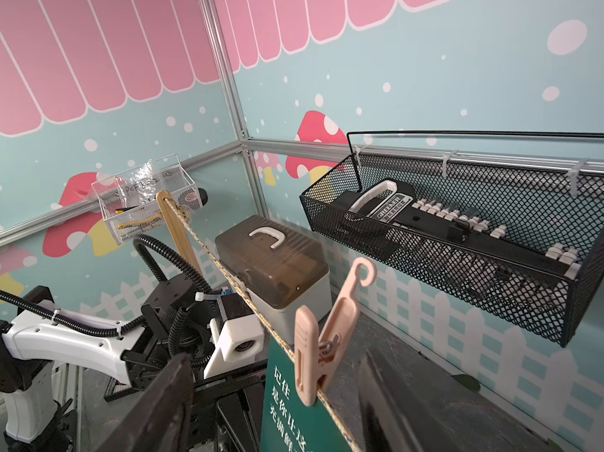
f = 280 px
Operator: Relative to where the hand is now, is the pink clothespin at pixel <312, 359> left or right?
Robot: right
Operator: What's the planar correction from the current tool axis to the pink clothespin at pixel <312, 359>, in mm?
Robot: right 15, down 30
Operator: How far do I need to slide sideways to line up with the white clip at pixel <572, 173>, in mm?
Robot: right 323
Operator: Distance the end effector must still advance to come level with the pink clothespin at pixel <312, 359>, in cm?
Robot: 3.0
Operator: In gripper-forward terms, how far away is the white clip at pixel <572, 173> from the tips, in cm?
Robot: 23.3
